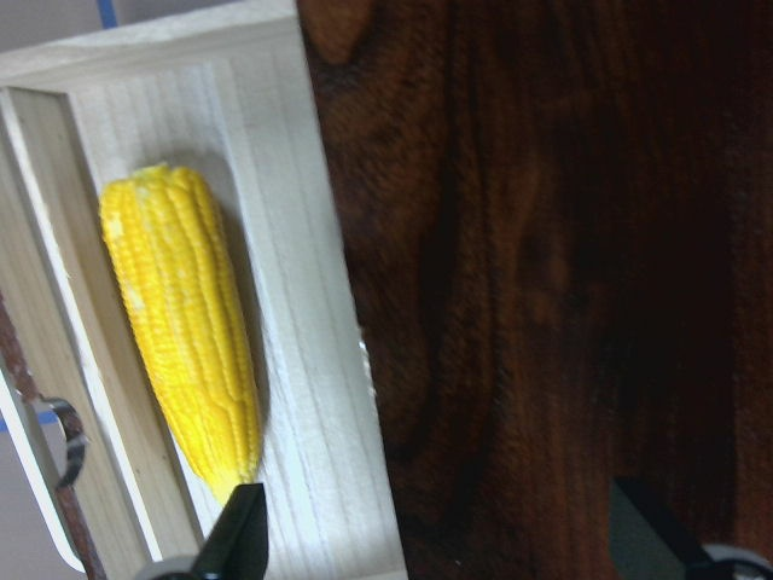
<question>Ignoring left-right and up-down, how far ahead of the fingers along the approach axis is the corn seen at (160, 214)?</question>
<answer>The corn seen at (160, 214) is 91 millimetres ahead.</answer>
<question>Is the corn seen at (160, 214) positioned to the left or right of the gripper in this frame?</question>
<answer>Should be left.</answer>
<question>In the gripper frame, where vertically is the corn seen at (160, 214) compared with the gripper's line of pointing?</question>
<answer>The corn seen at (160, 214) is 81 millimetres up.</answer>
